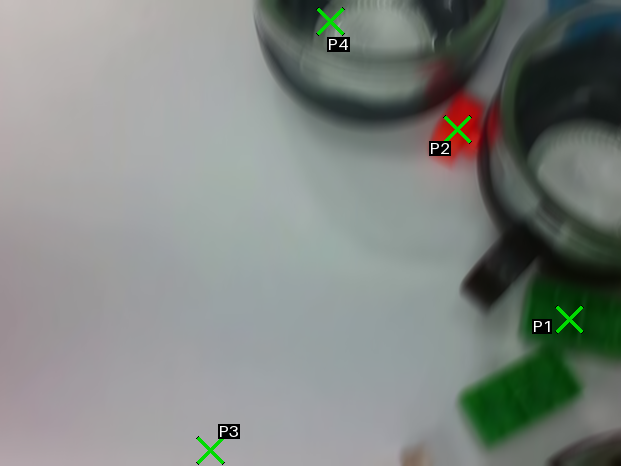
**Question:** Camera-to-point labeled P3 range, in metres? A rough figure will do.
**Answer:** 0.22 meters

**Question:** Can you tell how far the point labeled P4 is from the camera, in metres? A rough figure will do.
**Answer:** 0.26 meters

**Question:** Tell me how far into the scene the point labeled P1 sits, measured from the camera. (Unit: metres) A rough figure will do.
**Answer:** 0.22 meters

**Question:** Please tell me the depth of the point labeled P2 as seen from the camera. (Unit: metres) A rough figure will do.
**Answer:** 0.24 meters

